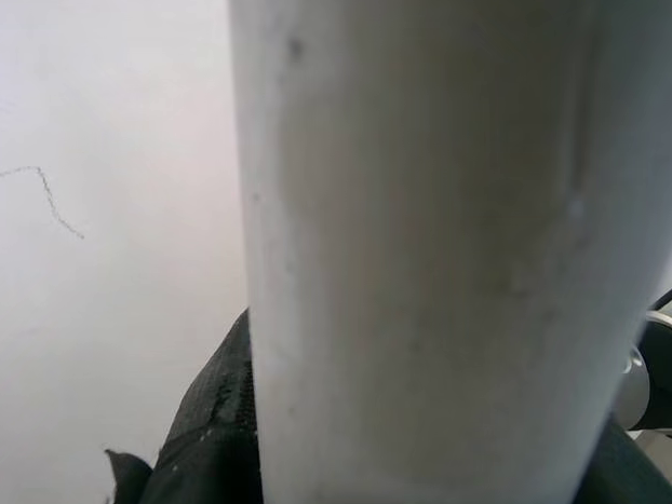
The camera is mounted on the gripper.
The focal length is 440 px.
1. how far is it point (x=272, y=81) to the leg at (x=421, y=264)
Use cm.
3.2 centimeters.
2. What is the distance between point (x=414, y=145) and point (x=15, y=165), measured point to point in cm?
51.9 centimeters.
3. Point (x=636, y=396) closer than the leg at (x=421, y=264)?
No.
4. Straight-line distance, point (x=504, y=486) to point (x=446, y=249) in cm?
3.7 centimeters.
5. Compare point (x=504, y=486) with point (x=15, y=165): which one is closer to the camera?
Point (x=504, y=486).
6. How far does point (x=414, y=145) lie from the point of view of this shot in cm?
5.2 centimeters.
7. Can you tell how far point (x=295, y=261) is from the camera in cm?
6.1 centimeters.
